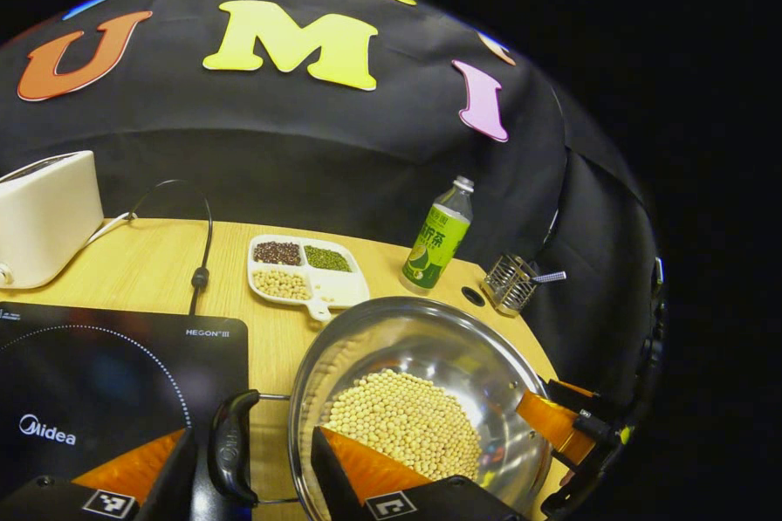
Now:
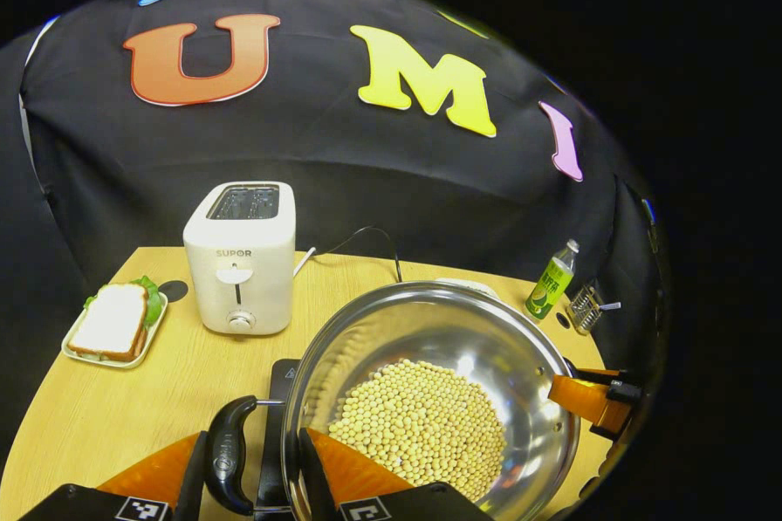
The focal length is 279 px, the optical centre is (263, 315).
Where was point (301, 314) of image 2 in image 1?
[71, 272]
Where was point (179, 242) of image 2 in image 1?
hidden
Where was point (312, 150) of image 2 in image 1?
[145, 120]
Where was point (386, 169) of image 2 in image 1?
[224, 129]
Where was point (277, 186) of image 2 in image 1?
[74, 152]
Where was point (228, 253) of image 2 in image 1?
out of view
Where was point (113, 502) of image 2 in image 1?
on the gripper
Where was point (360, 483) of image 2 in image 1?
on the gripper
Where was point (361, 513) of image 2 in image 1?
on the gripper
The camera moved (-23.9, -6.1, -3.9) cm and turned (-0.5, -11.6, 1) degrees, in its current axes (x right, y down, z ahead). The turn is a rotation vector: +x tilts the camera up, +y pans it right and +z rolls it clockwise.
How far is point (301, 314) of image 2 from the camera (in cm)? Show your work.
Same point in image 1: (71, 272)
Lens distortion: too large to triangulate
Estimated depth ≈ 38.1 cm
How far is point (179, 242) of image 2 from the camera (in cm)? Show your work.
Same point in image 1: hidden, so can't triangulate
Estimated depth ≈ 56.1 cm
